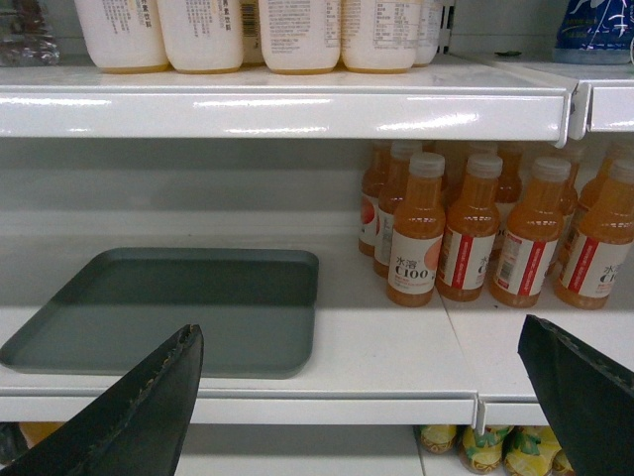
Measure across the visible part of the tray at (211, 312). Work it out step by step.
Real size: about 35.2 cm
Opposite edges: (41, 308), (314, 315)
Size in pixels = sqrt((314 - 41)^2 + (315 - 308)^2) = 273 px
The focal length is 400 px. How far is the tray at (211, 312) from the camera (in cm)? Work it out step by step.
Distance = focal length * real size / size in pixels = 400 * 35.2 / 273 = 51.6 cm
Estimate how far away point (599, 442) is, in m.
0.076
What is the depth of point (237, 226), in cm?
66.6
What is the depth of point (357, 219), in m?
0.667
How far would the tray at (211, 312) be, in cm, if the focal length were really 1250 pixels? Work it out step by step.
Distance = focal length * real size / size in pixels = 1250 * 35.2 / 273 = 161.2 cm
